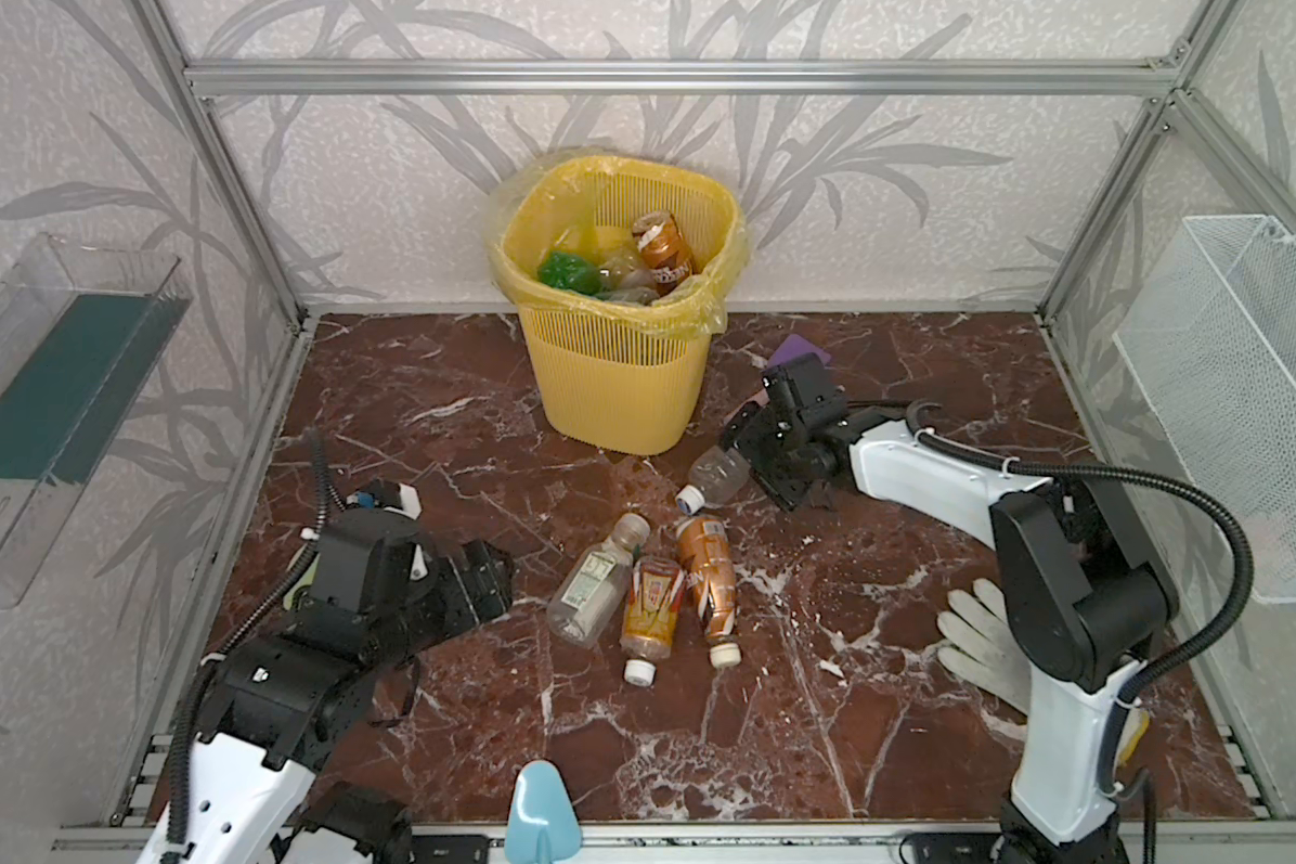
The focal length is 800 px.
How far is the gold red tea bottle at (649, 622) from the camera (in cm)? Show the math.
Endpoints: (638, 689), (660, 554)
Actual span ~ 14.5 cm
Span in pixels = sqrt((660 - 638)**2 + (689 - 554)**2) = 137 px
Distance from the camera = focal length * actual span / span in pixels = 800 * 14.5 / 137 = 84.7 cm
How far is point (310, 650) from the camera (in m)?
0.51
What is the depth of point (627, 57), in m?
0.98
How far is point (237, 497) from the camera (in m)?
1.08
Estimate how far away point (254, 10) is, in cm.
92.7
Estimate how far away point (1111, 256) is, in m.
1.15
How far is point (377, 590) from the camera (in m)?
0.56
